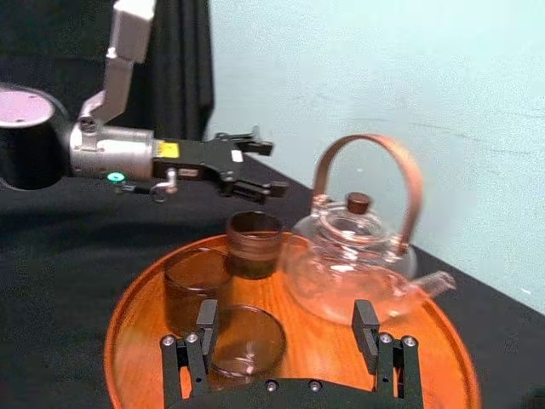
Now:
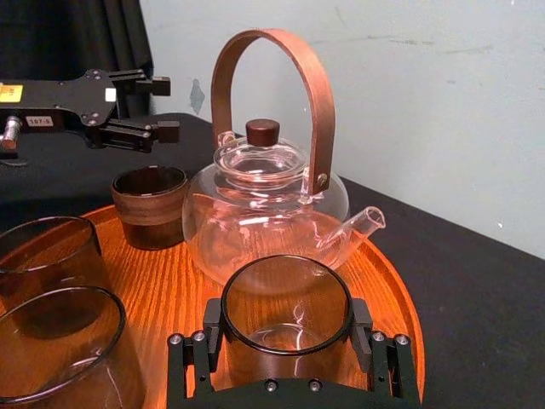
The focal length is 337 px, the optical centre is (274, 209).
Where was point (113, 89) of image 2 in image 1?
[238, 151]
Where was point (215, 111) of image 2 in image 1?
[318, 180]
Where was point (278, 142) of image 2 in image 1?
[368, 212]
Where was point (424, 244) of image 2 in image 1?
[463, 298]
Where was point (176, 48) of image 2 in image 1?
[242, 96]
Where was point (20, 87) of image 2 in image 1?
[176, 145]
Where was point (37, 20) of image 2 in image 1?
hidden
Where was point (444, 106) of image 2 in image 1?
[486, 190]
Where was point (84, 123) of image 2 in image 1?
[222, 179]
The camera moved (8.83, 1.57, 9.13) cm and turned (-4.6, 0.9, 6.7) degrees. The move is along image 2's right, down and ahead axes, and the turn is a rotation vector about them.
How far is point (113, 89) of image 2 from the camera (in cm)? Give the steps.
Match in image 1: (238, 151)
Lens distortion: small
Corrected for the turn = (238, 151) rotated by (4.6, -0.9, -6.7) degrees = (224, 128)
Shift in x = 224 - 113 = 111 px
Pixels from centre = 224 - 274 = -50 px
Depth = (focal length * move right - pixels from centre * move ahead) / shift = (337 * 8.83 - (-50) * 9.13) / 111 = (2975.71 - (-456.5)) / 111 = 3432.21 / 111 = 30.9 cm
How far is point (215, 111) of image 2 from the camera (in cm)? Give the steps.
Match in image 1: (318, 180)
Lens distortion: small
Corrected for the turn = (318, 180) rotated by (4.6, -0.9, -6.7) degrees = (308, 148)
Shift in x = 308 - 215 = 93 px
Pixels from centre = 308 - 274 = 34 px
Depth = (focal length * move right - pixels from centre * move ahead) / shift = (337 * 8.83 - 34 * 9.13) / 93 = (2975.71 - 310.42) / 93 = 2665.29 / 93 = 28.7 cm
